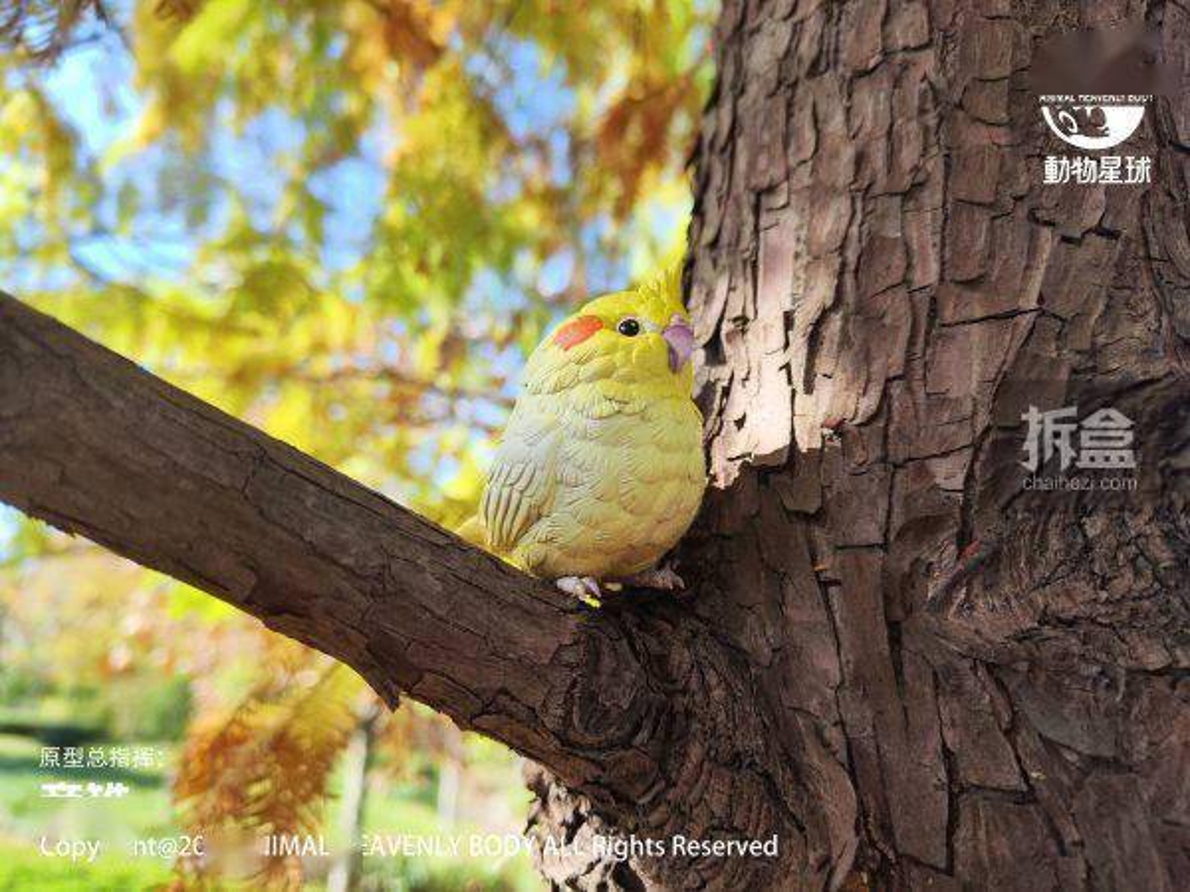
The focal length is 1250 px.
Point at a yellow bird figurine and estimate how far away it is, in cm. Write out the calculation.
Pixel: (601, 448)
Edge pixels: (566, 591), (649, 282)
Span in pixels = √((649 - 566)² + (591 - 282)²) = 320 px
Actual span ≈ 9.5 cm
Distance = focal length · actual span / span in pixels = 1250 · 9.5 / 320 = 37.1 cm
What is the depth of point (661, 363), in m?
0.376
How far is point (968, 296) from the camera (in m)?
0.387
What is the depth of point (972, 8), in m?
0.410
